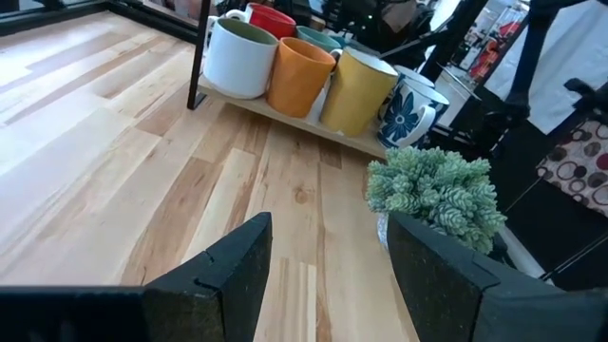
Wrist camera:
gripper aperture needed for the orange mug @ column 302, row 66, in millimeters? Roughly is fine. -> 77 mm.
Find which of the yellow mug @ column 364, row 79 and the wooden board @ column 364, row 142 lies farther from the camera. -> The wooden board.
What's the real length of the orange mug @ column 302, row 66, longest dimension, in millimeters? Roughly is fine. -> 119 mm.
